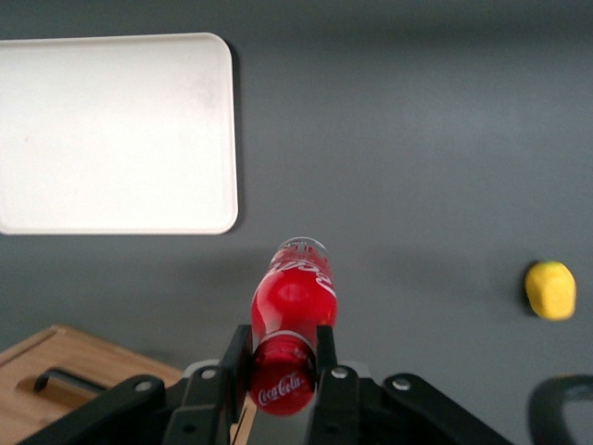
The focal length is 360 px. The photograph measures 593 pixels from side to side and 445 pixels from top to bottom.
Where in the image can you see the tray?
(112, 134)

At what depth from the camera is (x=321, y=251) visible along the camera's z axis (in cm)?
29.4

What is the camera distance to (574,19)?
443 millimetres

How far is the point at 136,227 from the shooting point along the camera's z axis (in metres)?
0.52

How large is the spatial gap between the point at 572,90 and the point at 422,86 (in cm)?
19.2

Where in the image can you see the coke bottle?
(295, 301)

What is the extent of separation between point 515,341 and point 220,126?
0.52 meters

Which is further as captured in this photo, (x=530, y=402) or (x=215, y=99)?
(x=530, y=402)

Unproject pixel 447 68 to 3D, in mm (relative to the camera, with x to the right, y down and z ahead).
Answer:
(190, -201, 460)

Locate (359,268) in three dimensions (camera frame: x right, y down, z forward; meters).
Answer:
(0.084, 0.065, 0.510)

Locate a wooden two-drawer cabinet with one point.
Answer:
(56, 381)

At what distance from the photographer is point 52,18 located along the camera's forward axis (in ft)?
1.57

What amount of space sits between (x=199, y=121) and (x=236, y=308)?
0.893ft

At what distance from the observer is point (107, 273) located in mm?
533

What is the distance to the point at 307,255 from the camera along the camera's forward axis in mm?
256

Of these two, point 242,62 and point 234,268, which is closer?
point 242,62

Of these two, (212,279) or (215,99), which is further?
(212,279)

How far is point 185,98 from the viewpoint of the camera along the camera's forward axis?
19.09 inches

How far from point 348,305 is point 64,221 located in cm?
43.7

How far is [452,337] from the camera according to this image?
0.52 metres
